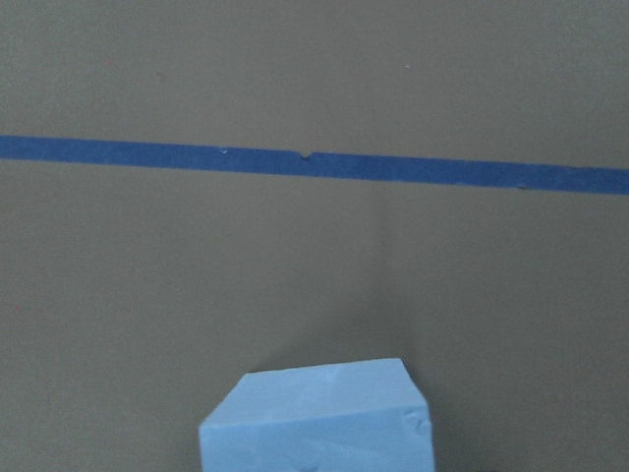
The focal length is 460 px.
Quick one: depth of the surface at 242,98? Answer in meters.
0.189 meters
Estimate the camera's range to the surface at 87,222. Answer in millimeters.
190 millimeters
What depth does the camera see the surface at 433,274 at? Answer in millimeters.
180 millimeters
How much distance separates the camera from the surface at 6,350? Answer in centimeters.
19.0 centimeters
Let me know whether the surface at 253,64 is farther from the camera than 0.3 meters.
No
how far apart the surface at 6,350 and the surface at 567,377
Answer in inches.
8.9 inches
